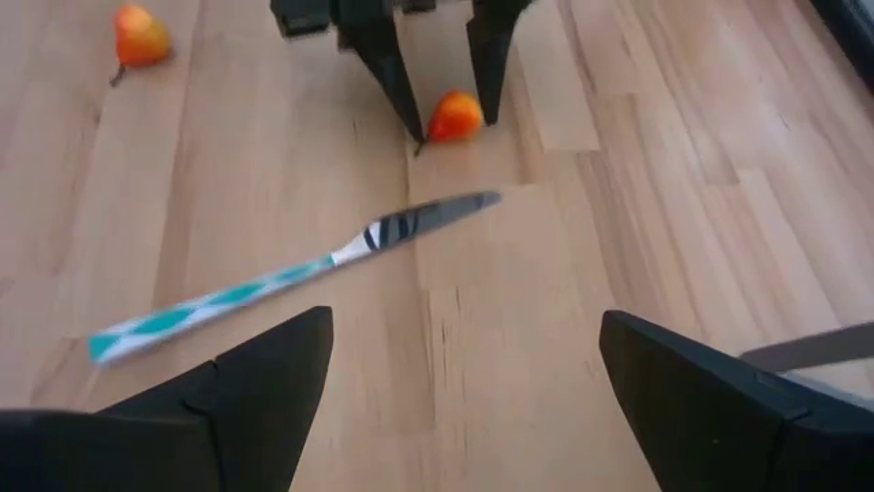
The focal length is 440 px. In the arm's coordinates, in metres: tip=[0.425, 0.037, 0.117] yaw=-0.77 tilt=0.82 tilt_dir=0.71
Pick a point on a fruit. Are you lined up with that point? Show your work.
Fruit: pixel (144, 45)
Going straight down, the gripper lands at: (430, 396)
Gap right in the picture ≈ -0.185 m
Gap up in the picture ≈ 0.204 m
Picture right, in the arm's axes = (cos(yaw), sin(yaw)) = (cos(-0.77), sin(-0.77)) = (0.718, -0.696)
Picture up, in the arm's axes = (-sin(yaw), cos(yaw)) = (0.696, 0.718)
Move = gap right · picture right + gap up · picture up = -0.185 · (0.718, -0.696) + 0.204 · (0.696, 0.718) = (0.009, 0.275) m
New position = tip + move = (0.425, 0.037) + (0.009, 0.275) = (0.434, 0.312) m
Length of the move = √(0.009² + 0.275²) = 0.275 m
Lined up (within 0.02 m)? 0.275 ≥ 0.02, so no
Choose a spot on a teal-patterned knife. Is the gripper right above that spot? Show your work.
Teal-patterned knife: pixel (402, 226)
Going straight down, the gripper lands at: (430, 396)
Gap right in the picture ≈ -0.018 m
Gap up in the picture ≈ 0.095 m
Picture right, in the arm's axes = (cos(yaw), sin(yaw)) = (cos(-0.77), sin(-0.77)) = (0.718, -0.696)
Picture up, in the arm's axes = (-sin(yaw), cos(yaw)) = (0.696, 0.718)
Move = gap right · picture right + gap up · picture up = -0.018 · (0.718, -0.696) + 0.095 · (0.696, 0.718) = (0.053, 0.081) m
New position = tip + move = (0.425, 0.037) + (0.053, 0.081) = (0.478, 0.118) m
Length of the move = √(0.053² + 0.081²) = 0.097 m
Lined up (within 0.02 m)? 0.097 ≥ 0.02, so no
